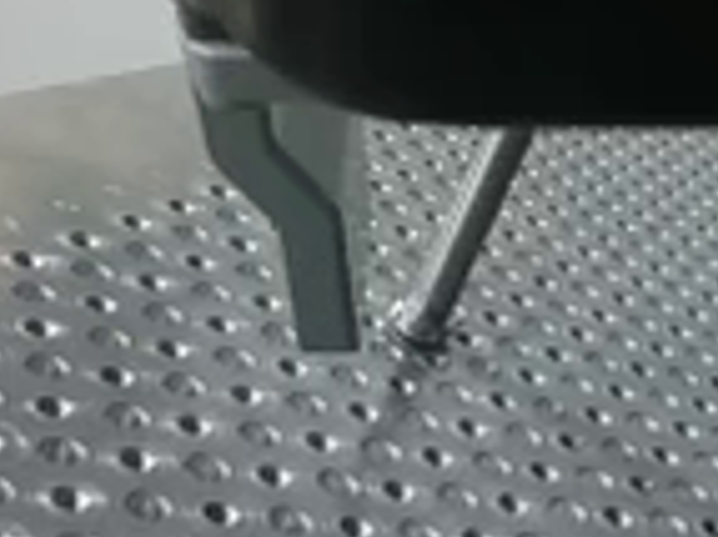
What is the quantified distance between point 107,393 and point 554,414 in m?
0.12

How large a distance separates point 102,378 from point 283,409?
0.129 feet

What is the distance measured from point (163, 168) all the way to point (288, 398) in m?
0.11

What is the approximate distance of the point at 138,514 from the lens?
29.0 cm

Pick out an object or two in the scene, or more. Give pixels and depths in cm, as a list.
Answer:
- thin upright post (464,253): 37.6 cm

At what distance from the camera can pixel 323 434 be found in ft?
1.09

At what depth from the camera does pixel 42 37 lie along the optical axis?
1.59 metres

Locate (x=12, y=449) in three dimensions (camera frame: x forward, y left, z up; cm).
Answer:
(28.9, 6.3, -3.3)

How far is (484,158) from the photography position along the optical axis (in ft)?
1.21

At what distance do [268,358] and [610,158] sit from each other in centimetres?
26.3

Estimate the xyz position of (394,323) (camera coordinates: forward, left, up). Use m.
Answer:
(0.389, -0.009, -0.014)

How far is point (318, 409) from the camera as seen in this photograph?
0.34 m

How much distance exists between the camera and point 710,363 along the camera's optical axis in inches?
17.35

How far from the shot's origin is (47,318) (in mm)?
333

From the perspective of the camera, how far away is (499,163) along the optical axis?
0.37m
